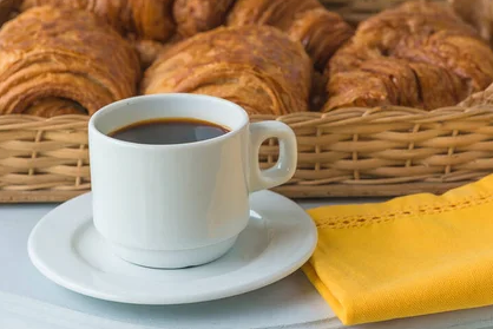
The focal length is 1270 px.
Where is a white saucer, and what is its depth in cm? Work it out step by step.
Pixel: (198, 283)
Endpoints: (31, 260), (311, 250)
Size in pixels = √((311 − 31)² + (260 − 250)²) = 280 px
Physical size ≈ 12.7 cm
Distance = focal length × physical size / size in pixels = 1270 × 12.7 / 280 = 57.6 cm
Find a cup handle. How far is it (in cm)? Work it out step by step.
Pixel: (283, 159)
Endpoints: (269, 188), (275, 122)
Size in pixels = √((275 − 269)² + (188 − 122)²) = 66 px
Physical size ≈ 3.1 cm
Distance = focal length × physical size / size in pixels = 1270 × 3.1 / 66 = 59.7 cm
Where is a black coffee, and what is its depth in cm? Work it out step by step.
Pixel: (169, 131)
Endpoints: (107, 133), (229, 130)
Size in pixels = √((229 − 107)² + (133 − 130)²) = 122 px
Physical size ≈ 5.6 cm
Distance = focal length × physical size / size in pixels = 1270 × 5.6 / 122 = 58.3 cm
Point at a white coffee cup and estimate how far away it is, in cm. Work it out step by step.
Pixel: (181, 181)
Endpoints: (93, 209), (294, 140)
Size in pixels = √((294 − 93)² + (209 − 140)²) = 213 px
Physical size ≈ 9.4 cm
Distance = focal length × physical size / size in pixels = 1270 × 9.4 / 213 = 56.0 cm
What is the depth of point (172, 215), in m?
0.558
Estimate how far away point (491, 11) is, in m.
0.836
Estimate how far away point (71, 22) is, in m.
0.724
